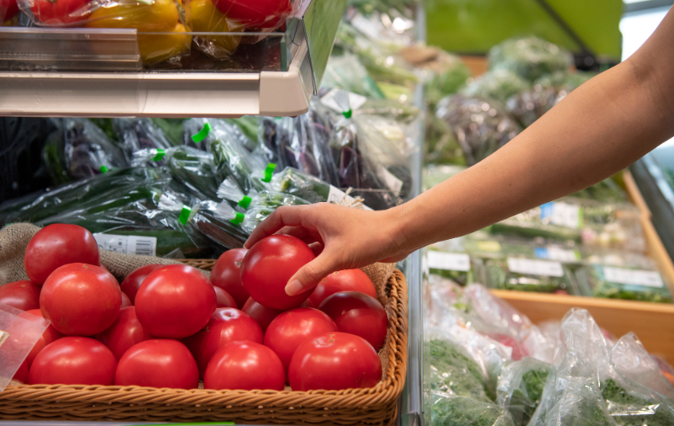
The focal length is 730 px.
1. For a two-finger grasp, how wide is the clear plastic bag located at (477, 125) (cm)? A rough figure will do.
About 16 centimetres, judging by the image.
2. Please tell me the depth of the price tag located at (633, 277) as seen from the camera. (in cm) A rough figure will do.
It's roughly 111 centimetres from the lens.
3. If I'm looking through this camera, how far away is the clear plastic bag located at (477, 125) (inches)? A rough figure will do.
It's about 56 inches away.
